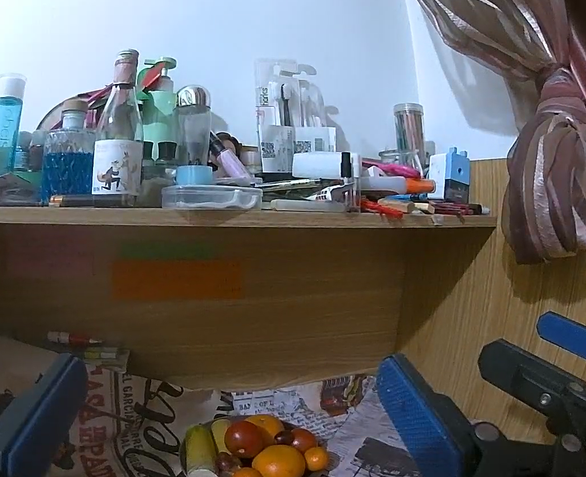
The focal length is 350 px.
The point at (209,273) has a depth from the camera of 20.7 inches.
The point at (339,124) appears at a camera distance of 23.6 inches.
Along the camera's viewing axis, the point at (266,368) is 22.7 inches out.
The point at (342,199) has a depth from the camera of 14.4 inches.
